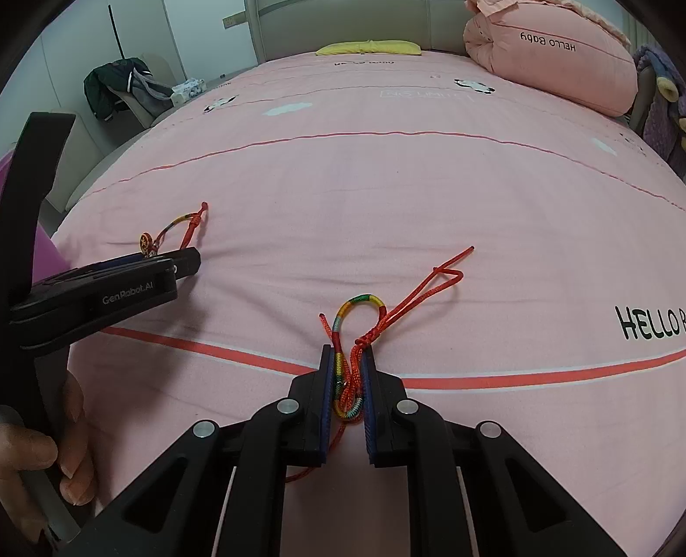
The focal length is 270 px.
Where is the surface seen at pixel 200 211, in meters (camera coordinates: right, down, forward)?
(-0.117, -0.056, 0.194)

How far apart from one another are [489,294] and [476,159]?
0.150 metres

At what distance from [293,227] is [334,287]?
0.056 m

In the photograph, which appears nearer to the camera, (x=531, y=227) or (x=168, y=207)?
(x=531, y=227)

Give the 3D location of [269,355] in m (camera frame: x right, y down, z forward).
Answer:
(-0.033, 0.035, 0.115)

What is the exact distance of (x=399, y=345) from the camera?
0.112m

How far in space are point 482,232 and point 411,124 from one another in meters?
0.185

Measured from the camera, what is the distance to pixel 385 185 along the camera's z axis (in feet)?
0.610

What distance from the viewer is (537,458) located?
0.069 metres

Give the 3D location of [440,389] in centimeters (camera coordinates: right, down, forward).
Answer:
(4.0, 4.5, 9.8)

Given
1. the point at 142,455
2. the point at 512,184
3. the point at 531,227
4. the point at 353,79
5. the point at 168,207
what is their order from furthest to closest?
the point at 353,79 → the point at 168,207 → the point at 512,184 → the point at 531,227 → the point at 142,455

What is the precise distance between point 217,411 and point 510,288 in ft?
0.512

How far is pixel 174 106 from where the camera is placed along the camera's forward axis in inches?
34.41

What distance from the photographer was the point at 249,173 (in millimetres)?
226

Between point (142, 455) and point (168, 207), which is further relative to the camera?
point (168, 207)

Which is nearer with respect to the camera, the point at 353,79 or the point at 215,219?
the point at 215,219

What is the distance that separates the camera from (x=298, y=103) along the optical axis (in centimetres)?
37.0

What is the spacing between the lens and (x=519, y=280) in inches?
4.89

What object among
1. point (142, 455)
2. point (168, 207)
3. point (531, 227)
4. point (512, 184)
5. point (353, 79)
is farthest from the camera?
point (353, 79)

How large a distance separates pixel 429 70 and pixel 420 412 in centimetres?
79.4

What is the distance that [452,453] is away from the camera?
0.053m

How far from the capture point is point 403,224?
15.8cm

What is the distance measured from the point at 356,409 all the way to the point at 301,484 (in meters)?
0.039
